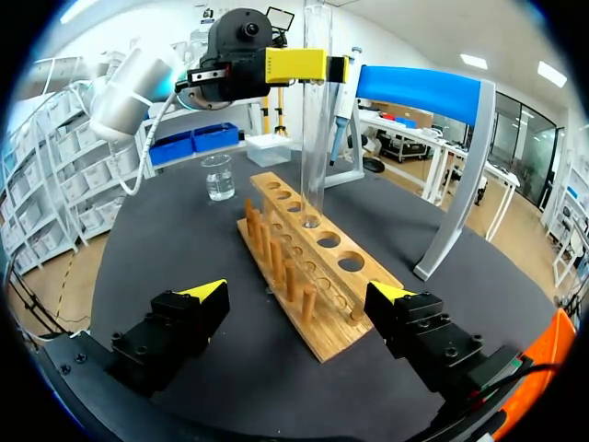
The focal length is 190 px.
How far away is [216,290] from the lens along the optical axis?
101mm

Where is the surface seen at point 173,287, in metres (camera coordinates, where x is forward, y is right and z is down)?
(0.207, -0.167, 0.097)

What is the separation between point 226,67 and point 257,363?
0.917 ft

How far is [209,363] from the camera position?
13.6 centimetres

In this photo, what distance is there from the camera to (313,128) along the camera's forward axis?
0.132 meters

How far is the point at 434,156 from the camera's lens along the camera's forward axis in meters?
1.362

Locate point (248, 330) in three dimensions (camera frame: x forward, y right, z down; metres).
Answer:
(0.173, -0.053, 0.121)

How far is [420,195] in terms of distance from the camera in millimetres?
1998

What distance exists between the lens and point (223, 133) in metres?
1.503

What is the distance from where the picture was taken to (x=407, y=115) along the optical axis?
8.018 feet

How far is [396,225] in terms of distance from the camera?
1.034ft

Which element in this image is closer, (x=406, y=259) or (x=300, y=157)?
(x=406, y=259)

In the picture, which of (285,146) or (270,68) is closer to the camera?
(270,68)

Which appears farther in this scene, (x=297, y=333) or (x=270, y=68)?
(x=297, y=333)

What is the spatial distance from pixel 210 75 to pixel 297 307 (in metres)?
0.240

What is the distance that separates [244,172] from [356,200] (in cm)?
30.6

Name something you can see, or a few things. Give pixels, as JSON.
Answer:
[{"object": "beaker", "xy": [219, 178]}]

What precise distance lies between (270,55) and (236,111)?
7.504 ft
